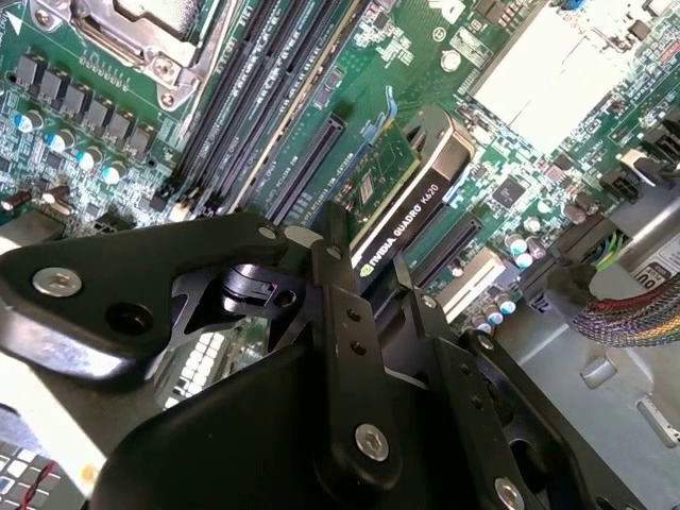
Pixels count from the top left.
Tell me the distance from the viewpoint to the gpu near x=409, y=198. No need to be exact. 0.13 metres.
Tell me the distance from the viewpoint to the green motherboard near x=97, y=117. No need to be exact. 0.18 metres.
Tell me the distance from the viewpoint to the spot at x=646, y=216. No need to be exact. 0.19 metres.
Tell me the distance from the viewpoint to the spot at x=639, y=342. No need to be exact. 0.14 metres.
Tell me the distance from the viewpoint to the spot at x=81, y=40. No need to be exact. 0.18 metres.
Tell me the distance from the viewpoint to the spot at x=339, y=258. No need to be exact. 0.12 metres.
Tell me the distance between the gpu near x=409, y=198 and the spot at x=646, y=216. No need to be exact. 0.13 metres.
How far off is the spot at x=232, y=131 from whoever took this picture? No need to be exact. 0.19 metres.
